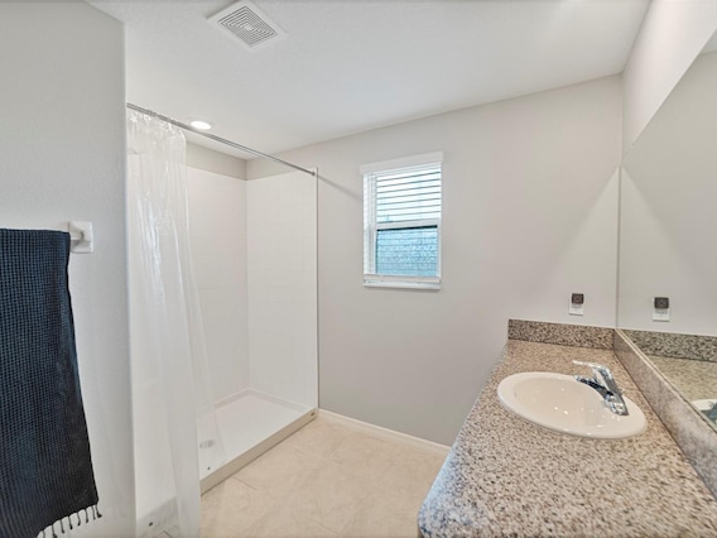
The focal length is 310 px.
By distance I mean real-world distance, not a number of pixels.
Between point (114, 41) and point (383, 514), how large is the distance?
8.47ft

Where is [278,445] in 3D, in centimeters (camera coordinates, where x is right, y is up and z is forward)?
(-59, -131, 234)

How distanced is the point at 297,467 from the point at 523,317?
1.76 m

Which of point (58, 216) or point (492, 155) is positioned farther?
point (492, 155)

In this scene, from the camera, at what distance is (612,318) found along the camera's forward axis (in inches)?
64.7

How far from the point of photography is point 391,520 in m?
1.64

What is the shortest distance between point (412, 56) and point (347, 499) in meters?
2.41

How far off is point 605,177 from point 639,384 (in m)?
1.10

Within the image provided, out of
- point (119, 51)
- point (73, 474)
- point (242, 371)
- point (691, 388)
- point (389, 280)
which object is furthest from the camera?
point (242, 371)

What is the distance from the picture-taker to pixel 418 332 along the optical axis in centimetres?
223

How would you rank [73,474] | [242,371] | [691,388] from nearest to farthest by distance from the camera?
[691,388], [73,474], [242,371]

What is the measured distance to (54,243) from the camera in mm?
1084

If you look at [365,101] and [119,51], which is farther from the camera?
[365,101]

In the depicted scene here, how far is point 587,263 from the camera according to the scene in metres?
1.69

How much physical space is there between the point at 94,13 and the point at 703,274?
7.67ft

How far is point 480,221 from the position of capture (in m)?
1.99

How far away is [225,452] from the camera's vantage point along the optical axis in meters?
2.07

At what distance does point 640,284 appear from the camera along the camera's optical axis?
51.2 inches

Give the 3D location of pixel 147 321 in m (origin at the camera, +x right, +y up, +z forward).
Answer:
(-1.01, -0.25, 1.54)

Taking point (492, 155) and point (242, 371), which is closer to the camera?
point (492, 155)

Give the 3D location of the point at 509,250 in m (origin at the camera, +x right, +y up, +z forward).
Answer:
(0.95, 0.11, 1.90)

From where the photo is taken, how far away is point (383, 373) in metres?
2.39

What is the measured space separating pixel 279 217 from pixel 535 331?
7.62 feet
